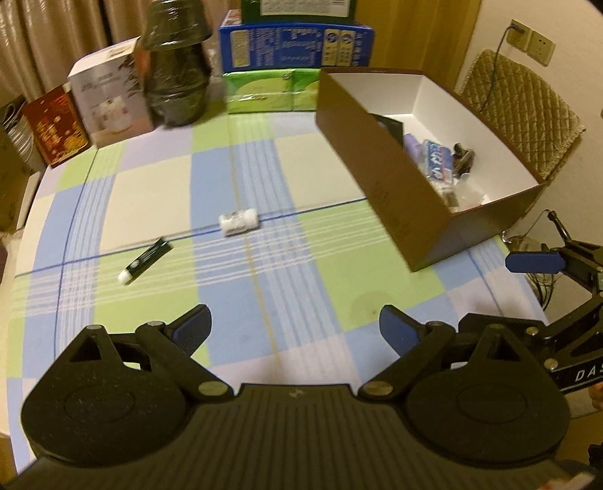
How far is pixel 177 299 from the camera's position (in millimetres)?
306

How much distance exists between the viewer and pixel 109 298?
11.71 inches

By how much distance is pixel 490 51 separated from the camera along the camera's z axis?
1.869 feet

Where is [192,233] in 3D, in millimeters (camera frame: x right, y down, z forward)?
(-140, -10, 361)

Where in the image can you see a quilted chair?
[524,109]

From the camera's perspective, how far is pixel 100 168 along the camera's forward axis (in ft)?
1.403

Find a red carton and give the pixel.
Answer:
(57, 128)

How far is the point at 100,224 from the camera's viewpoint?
0.359 metres

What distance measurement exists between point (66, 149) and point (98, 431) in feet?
2.042

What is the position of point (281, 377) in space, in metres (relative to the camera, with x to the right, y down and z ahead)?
(-0.015, 0.140, 0.262)

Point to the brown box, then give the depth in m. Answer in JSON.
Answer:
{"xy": [384, 176], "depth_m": 0.342}

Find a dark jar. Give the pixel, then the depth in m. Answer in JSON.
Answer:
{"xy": [176, 63], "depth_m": 0.388}

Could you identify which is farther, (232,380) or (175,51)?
(175,51)

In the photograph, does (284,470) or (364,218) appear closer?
(284,470)

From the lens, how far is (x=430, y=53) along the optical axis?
0.683 metres

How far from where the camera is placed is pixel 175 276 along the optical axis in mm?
324

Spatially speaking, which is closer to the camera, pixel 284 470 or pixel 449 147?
pixel 284 470

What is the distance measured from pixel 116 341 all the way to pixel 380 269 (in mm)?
312

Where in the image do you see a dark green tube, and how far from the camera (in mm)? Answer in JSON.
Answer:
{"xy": [145, 260], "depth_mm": 323}

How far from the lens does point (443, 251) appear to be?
31.4cm

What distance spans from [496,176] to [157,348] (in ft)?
1.735

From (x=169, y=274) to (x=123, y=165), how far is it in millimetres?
263

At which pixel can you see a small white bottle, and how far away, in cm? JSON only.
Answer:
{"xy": [239, 222], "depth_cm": 35.1}
